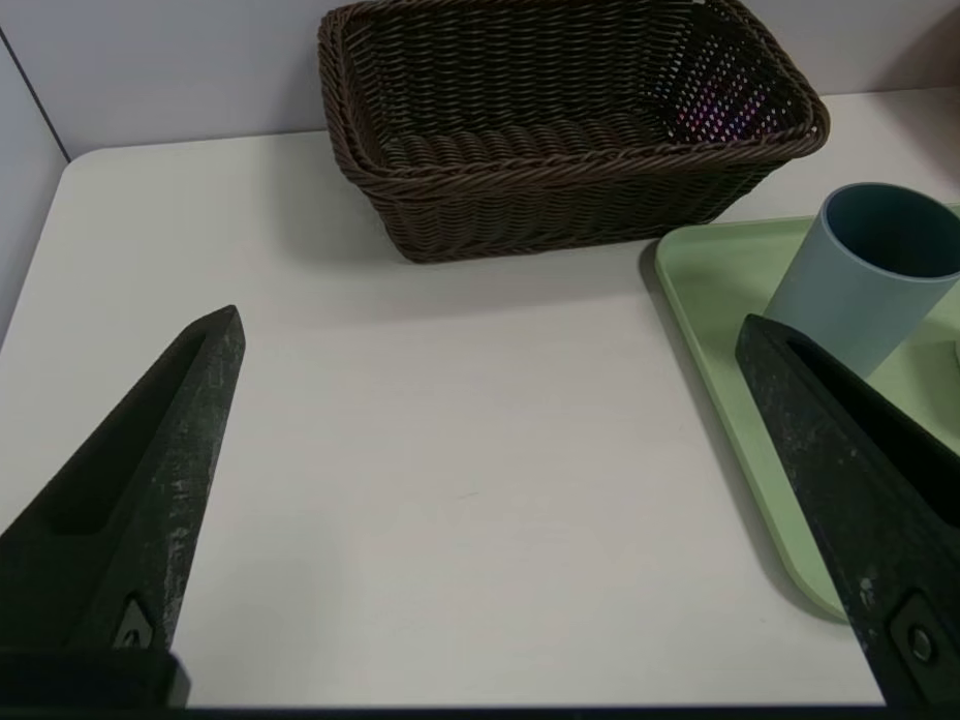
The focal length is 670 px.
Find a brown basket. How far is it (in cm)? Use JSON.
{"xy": [563, 116], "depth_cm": 53.6}
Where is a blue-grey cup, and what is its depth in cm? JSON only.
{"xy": [889, 250], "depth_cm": 36.1}
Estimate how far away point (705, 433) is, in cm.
37.6
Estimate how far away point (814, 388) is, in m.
0.100
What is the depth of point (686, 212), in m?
0.445
